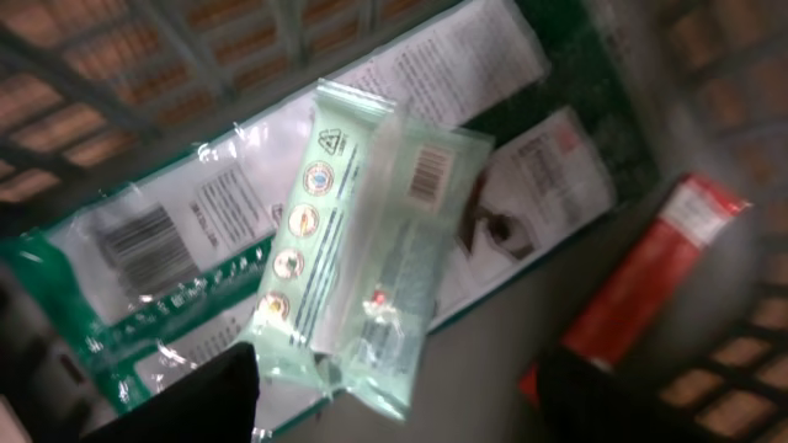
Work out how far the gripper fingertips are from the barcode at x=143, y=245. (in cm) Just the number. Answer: 14.3
